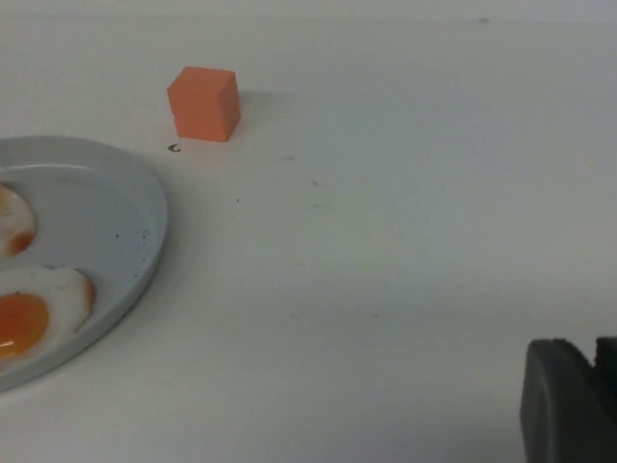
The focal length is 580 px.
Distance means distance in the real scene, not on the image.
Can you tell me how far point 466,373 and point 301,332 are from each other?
0.080 metres

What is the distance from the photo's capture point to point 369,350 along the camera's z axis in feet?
0.891

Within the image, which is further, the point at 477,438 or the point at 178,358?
the point at 178,358

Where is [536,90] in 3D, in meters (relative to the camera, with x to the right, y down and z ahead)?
(0.173, -0.108, 0.437)

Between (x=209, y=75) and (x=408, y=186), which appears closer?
(x=408, y=186)

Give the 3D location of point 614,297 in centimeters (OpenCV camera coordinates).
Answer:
(15.5, 3.3, 28.7)

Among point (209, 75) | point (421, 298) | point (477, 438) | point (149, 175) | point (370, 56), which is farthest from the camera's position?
point (370, 56)

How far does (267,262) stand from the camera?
0.316m

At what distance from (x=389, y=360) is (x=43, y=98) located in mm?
334

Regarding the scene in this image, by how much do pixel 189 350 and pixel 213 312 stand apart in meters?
0.024

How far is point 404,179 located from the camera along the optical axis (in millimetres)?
364

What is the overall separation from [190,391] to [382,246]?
0.419 feet

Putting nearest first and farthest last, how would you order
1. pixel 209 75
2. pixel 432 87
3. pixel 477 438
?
pixel 477 438 → pixel 209 75 → pixel 432 87

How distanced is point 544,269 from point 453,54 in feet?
0.799

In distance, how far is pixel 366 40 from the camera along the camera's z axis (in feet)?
1.659

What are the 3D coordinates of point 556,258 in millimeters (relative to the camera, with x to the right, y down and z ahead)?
(135, 14, 309)

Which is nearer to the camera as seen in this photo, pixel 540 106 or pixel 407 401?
pixel 407 401

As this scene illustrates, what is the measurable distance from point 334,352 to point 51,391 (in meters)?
0.125

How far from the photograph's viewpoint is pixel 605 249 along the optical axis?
312 mm

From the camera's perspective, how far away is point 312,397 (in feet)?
0.837

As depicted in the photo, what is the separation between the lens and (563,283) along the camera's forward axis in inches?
11.63

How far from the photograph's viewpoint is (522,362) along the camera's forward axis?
10.28 inches

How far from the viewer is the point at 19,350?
0.271 meters
